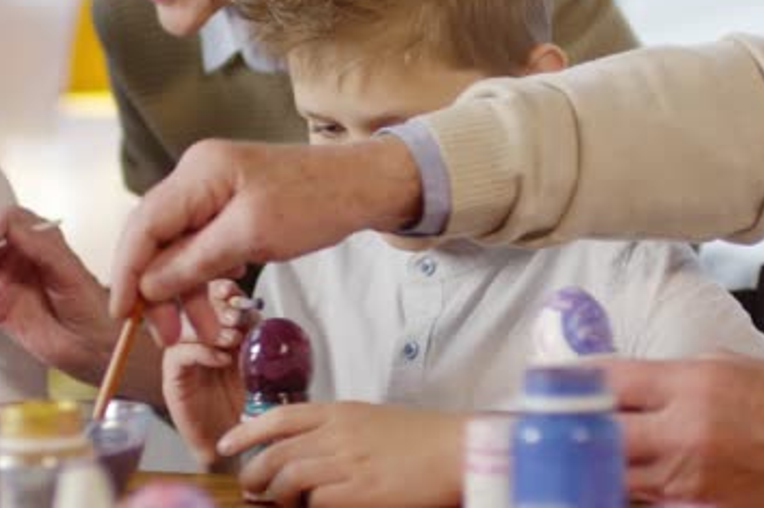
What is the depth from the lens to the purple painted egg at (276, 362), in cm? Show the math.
Edges: (274, 317), (274, 397)
Real span across the line of sight ≈ 5.1 cm
Apparent span = 397 - 317 = 80 px
Focal length ≈ 2450 px
Depth = focal length · real span / apparent span = 2450 · 5.1 / 80 = 156.2 cm
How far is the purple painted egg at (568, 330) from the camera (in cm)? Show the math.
Edges: (532, 331), (612, 331)
Real span across the line of sight ≈ 4.7 cm
Apparent span = 612 - 532 = 80 px
Depth = focal length · real span / apparent span = 2450 · 4.7 / 80 = 143.9 cm
